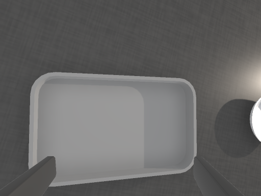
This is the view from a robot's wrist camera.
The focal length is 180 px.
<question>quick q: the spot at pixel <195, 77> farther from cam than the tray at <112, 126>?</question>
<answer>Yep.</answer>
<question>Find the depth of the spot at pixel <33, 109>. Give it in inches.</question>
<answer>11.6 in.</answer>
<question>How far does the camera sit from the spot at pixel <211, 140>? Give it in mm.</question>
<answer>418 mm.</answer>
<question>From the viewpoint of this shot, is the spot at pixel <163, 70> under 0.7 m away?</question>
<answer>Yep.</answer>
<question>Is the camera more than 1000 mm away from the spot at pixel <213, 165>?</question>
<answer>Nope.</answer>
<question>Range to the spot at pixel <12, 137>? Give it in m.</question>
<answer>0.312 m.</answer>
